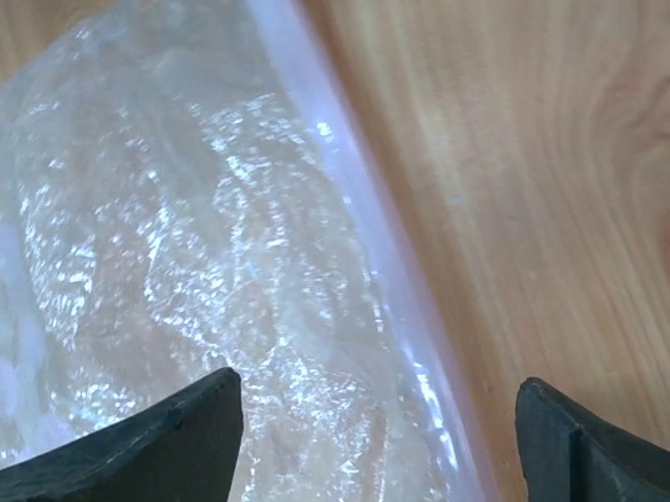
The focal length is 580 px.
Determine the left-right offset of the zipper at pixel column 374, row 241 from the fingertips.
left: 0.1 in
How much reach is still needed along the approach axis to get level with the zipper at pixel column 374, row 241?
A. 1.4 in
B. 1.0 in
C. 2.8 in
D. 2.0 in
D
